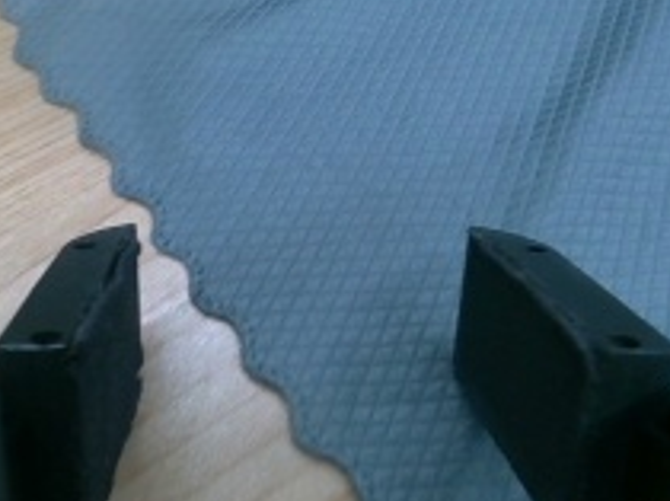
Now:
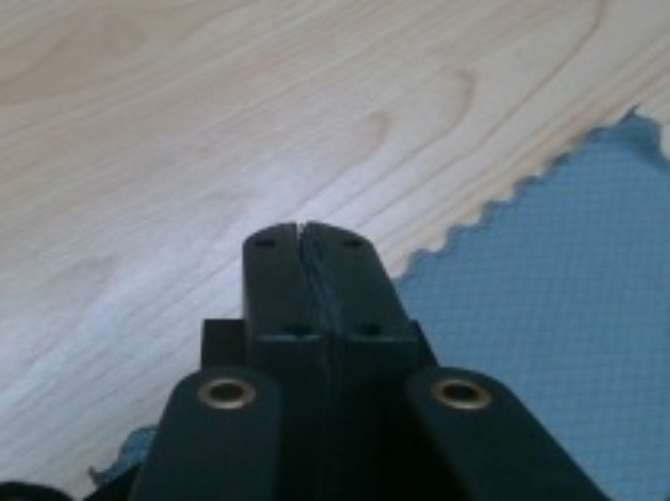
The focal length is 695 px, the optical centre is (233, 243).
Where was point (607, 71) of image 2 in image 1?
out of view
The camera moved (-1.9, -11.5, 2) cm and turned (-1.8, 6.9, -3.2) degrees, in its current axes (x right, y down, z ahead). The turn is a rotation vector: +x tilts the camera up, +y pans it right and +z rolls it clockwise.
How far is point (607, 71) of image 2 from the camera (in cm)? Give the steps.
Same point in image 1: out of view, so can't triangulate
Estimated depth ~ 20.7 cm
